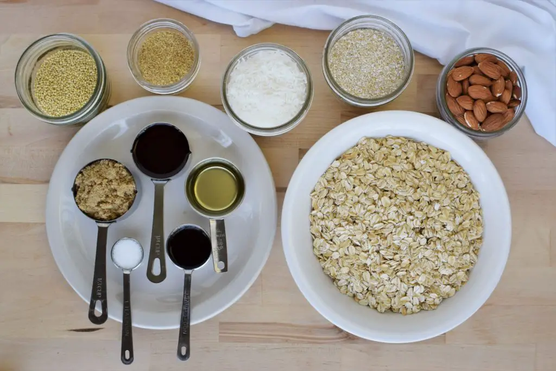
Estimate depth: the glass jar at (33, 64). Use millimetres. Reply in plain English.
Its depth is about 614 millimetres.
What's the distance to the jar of almond at (482, 92) from the camera position, in millimetres? Reply in plain English.
Close to 574 millimetres.
Find the distance between the point at (123, 196) and the camera. Use millimetres. Reply in plain English.
I'd estimate 587 millimetres.
depth of the point at (214, 224)
Use millimetres. Reply in plain English.
About 590 millimetres from the camera.
Find the distance between the glass jar at (33, 64) and the jar of almond at (482, 92). Use millimetres. Reply in plain English.
About 425 millimetres, straight-line.
I want to know how far the point at (153, 297) is from the camera. Use millimetres. Reply in plain English.
About 611 millimetres.
What is the depth value of the point at (209, 294), in millimetres? Reply in plain English.
The camera is 605 millimetres from the point at (209, 294).
